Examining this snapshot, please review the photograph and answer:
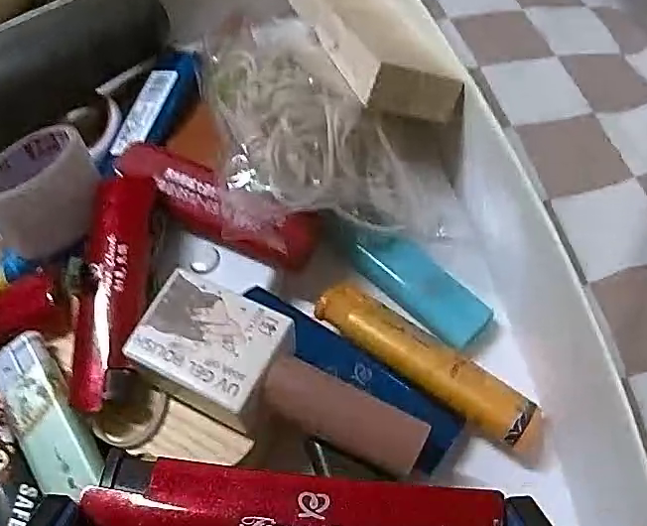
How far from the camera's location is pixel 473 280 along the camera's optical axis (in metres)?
0.21

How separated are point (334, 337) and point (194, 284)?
4.7cm

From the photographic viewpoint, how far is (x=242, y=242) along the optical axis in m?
0.20

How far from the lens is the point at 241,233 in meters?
0.20

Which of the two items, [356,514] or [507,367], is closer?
[356,514]

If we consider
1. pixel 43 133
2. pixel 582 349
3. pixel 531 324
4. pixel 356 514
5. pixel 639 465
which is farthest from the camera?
pixel 43 133

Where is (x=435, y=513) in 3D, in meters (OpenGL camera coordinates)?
(0.021, -0.045, -0.103)

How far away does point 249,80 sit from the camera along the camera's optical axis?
0.21 meters

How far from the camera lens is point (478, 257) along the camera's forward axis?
0.22m

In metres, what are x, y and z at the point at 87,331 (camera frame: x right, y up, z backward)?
(-0.072, -0.020, -0.178)

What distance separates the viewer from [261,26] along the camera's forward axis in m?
0.29

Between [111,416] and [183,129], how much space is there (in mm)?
125

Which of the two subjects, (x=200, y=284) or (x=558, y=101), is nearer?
(x=200, y=284)

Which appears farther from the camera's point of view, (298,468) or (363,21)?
(363,21)

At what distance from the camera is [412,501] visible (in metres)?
0.10

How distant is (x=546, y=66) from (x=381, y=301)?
0.478 ft

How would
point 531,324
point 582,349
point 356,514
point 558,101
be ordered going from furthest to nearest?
point 558,101, point 531,324, point 582,349, point 356,514

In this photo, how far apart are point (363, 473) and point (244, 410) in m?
0.04

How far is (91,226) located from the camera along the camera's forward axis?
0.648 ft

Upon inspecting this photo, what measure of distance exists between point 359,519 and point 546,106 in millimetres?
210

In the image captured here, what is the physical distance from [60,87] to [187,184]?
3.32 inches

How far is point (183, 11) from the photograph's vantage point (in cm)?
27.5

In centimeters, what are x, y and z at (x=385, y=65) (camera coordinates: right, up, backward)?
(2.1, 6.5, -19.3)
